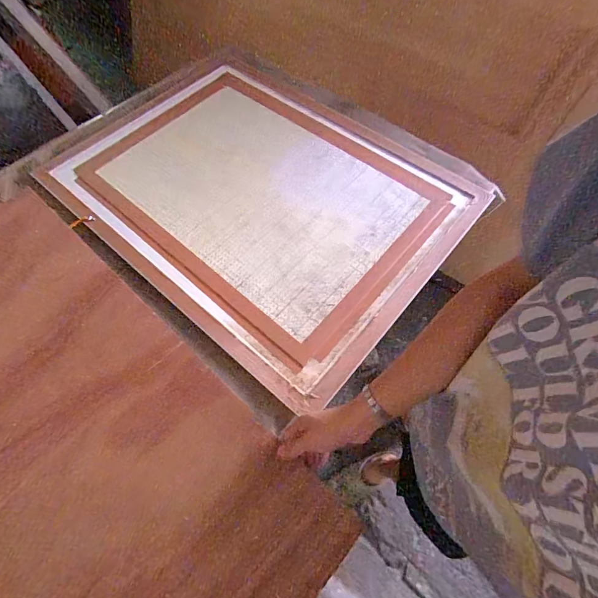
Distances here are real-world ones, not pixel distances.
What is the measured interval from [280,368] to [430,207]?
0.49 metres

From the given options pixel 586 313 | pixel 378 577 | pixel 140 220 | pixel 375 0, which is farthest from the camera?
pixel 378 577

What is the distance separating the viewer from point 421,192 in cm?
84.5

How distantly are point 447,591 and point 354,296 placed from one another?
40.86 inches

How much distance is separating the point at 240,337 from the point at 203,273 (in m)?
0.16

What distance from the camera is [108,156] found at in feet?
2.94

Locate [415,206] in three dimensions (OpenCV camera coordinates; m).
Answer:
(0.254, -0.207, 0.825)

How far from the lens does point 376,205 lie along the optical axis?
2.682 feet

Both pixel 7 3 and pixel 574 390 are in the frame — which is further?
pixel 7 3

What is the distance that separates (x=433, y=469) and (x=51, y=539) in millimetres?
519

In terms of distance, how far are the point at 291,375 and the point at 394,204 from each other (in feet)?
1.45

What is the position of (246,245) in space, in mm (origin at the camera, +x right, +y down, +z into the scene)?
(-112, -115, 763)

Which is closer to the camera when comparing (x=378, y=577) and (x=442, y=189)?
(x=442, y=189)

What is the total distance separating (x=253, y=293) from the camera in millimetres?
708

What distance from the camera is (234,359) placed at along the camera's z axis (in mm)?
649

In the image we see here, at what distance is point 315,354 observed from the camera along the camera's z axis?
0.66m

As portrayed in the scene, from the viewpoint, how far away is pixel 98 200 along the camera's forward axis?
803mm

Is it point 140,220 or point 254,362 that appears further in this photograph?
point 140,220

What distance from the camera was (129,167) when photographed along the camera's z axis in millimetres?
845

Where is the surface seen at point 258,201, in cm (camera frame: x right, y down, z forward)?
(-9.3, -21.7, 81.0)

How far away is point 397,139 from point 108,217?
2.360 ft

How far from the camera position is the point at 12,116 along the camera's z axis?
4.000 feet

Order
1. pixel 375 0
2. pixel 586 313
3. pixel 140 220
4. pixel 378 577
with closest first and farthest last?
pixel 586 313 → pixel 375 0 → pixel 140 220 → pixel 378 577
